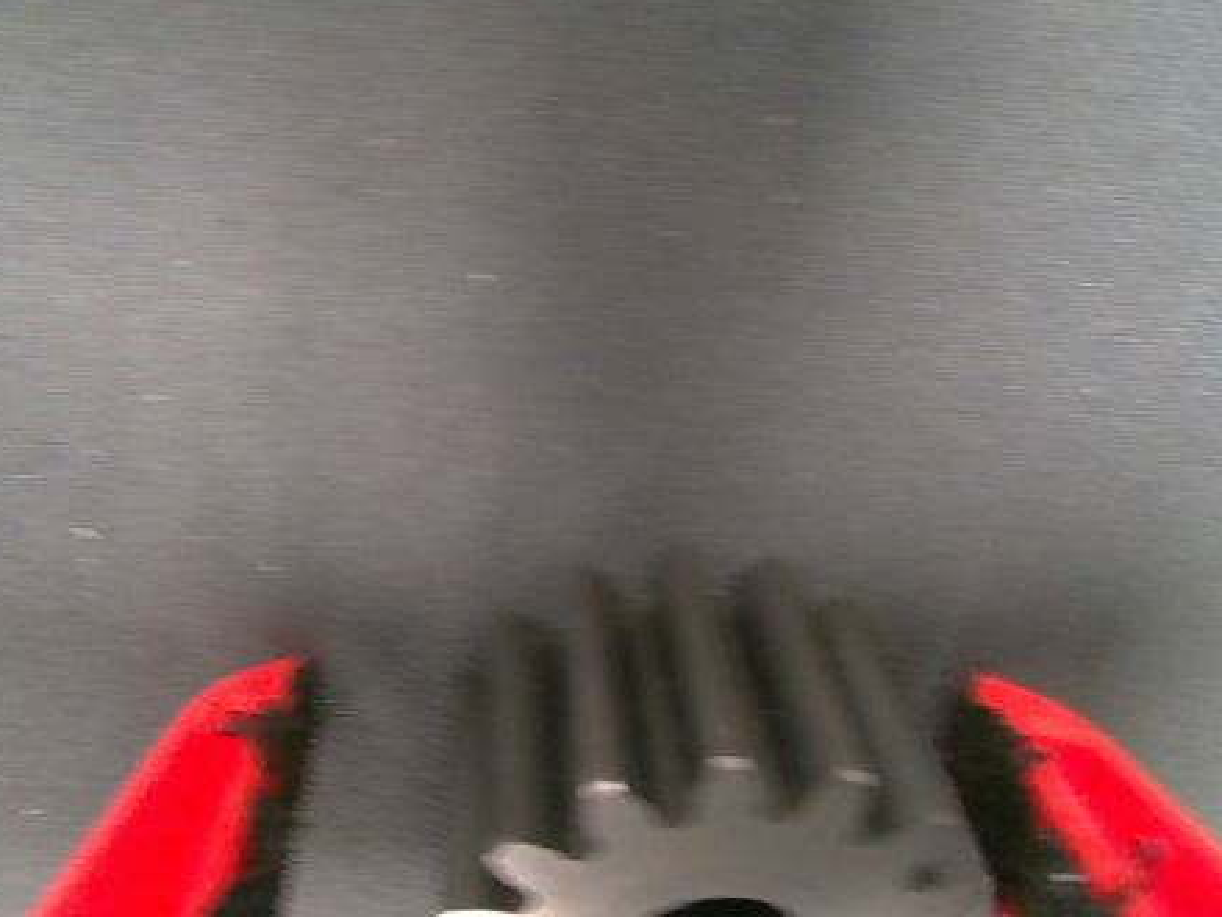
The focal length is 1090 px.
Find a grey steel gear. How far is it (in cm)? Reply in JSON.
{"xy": [720, 873], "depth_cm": 7.5}
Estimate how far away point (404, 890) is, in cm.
11.7
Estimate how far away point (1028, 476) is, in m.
0.094
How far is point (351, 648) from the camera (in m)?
0.100
